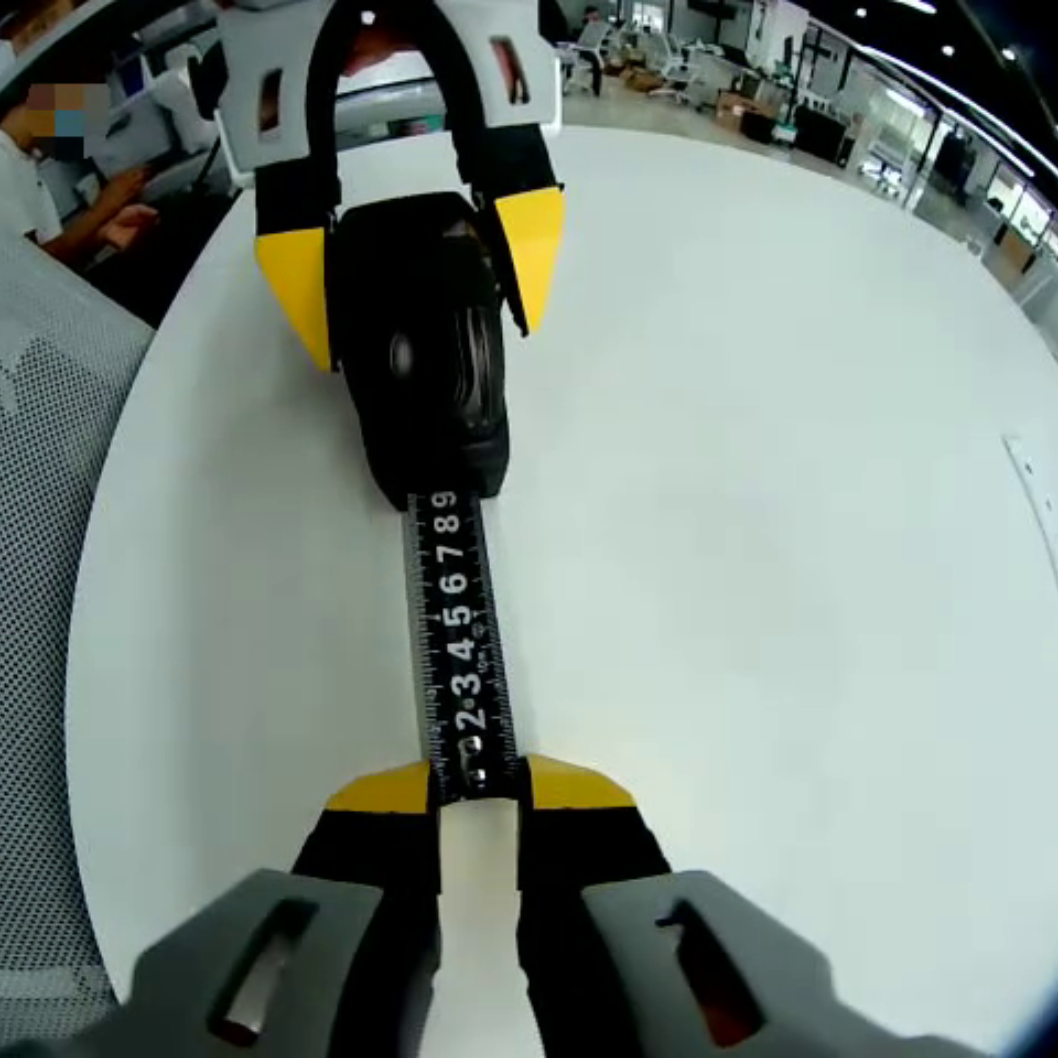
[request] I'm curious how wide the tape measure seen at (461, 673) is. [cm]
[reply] Around 2.4 cm across.
